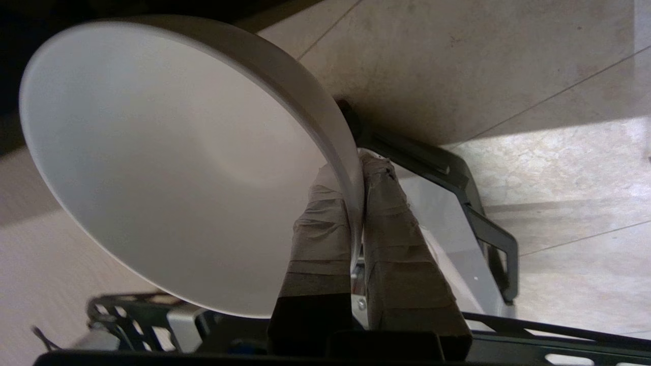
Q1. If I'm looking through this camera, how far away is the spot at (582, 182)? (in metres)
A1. 0.638 metres or so.

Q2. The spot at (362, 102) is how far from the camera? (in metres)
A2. It's 0.684 metres away.

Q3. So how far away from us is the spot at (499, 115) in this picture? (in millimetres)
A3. The depth is 615 millimetres.

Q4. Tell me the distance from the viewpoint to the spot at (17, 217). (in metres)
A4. Roughly 0.849 metres.

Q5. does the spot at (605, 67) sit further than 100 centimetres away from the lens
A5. no

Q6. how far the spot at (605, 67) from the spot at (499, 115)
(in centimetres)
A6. Approximately 16.5 centimetres.

